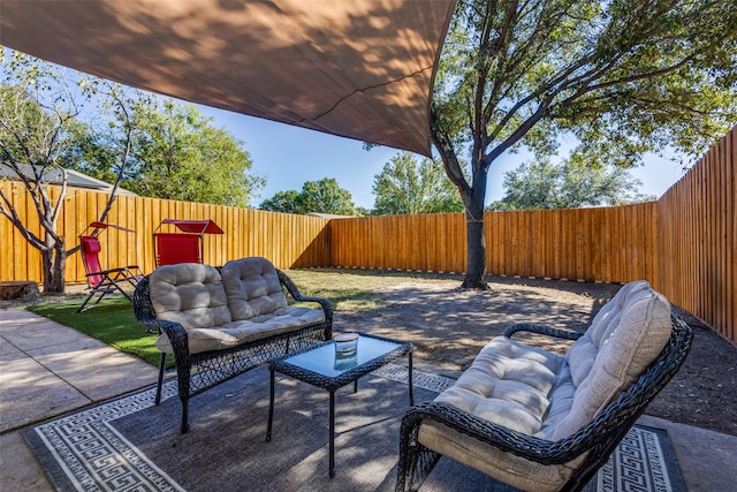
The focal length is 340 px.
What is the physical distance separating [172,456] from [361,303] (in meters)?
3.92

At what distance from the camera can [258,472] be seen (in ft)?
4.94

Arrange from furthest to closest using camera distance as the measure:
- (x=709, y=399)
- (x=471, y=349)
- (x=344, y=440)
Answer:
(x=471, y=349) → (x=709, y=399) → (x=344, y=440)

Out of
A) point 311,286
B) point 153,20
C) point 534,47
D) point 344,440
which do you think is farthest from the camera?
point 311,286

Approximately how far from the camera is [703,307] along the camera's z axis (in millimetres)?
3664

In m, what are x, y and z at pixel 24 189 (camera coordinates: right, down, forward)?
(-6.14, -1.01, 6.12)

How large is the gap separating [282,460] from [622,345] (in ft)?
4.83

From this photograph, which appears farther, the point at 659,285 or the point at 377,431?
the point at 659,285

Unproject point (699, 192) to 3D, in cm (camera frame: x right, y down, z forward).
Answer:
(355, -57, 368)

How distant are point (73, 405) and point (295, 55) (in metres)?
2.41

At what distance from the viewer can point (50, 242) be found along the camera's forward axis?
5.89 metres

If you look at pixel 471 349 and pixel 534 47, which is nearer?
pixel 471 349

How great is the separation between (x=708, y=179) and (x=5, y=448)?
5.68 m

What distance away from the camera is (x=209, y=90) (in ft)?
6.31

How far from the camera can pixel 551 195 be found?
20703 millimetres

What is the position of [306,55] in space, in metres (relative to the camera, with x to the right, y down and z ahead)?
(-0.29, -0.91, 1.63)

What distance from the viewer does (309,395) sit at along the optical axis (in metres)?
2.26

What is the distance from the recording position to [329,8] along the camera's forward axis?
4.47 ft

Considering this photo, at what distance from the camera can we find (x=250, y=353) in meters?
2.40

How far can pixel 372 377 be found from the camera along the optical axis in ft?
8.39

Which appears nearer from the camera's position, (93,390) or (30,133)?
(93,390)

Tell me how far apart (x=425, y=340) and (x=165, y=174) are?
1713 centimetres

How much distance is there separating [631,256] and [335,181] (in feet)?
102
